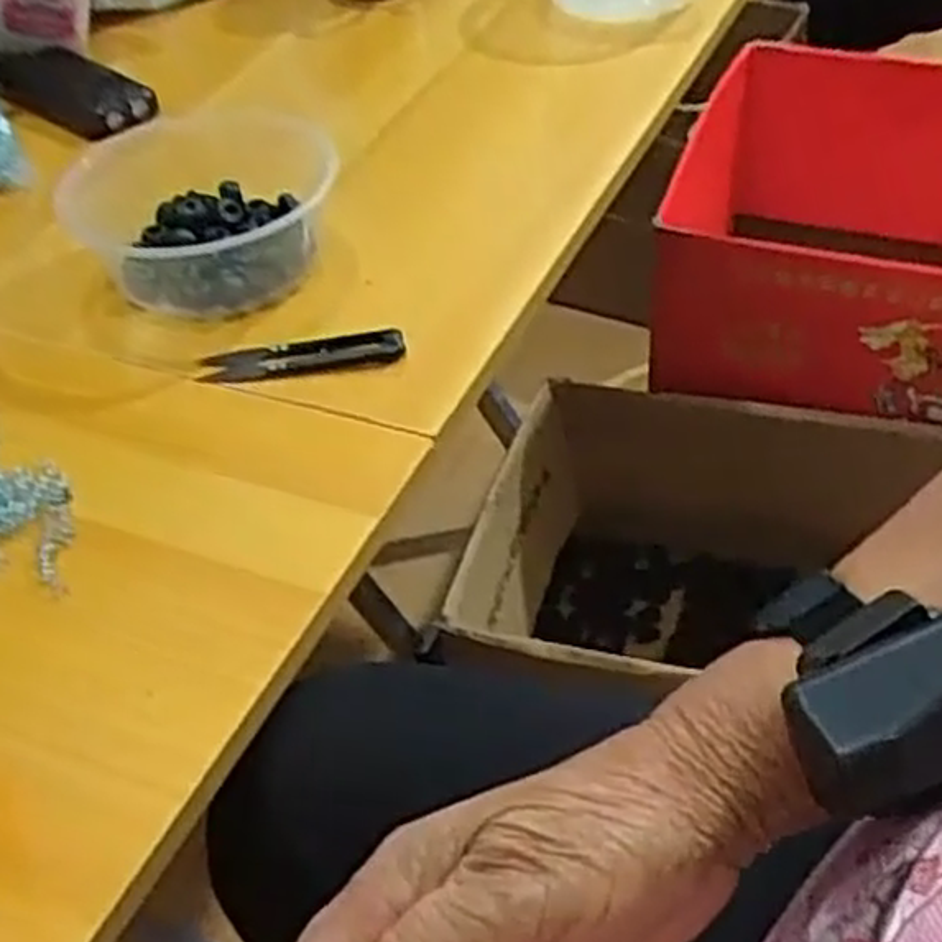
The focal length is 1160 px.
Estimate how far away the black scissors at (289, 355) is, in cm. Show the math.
Opposite edges: (199, 374), (406, 343)
True size across the line of sight ≈ 10.4 cm
Size in the image = sqrt((406 - 199)^2 + (374 - 343)^2) = 209 px
Depth = focal length * true size / size in the image = 1160 * 10.4 / 209 = 57.7 cm
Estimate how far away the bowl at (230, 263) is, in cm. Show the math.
Opposite edges: (55, 192), (329, 192)
True size across the line of sight ≈ 14.8 cm
Size in the image = 329 - 55 = 274 px
Depth = focal length * true size / size in the image = 1160 * 14.8 / 274 = 62.7 cm
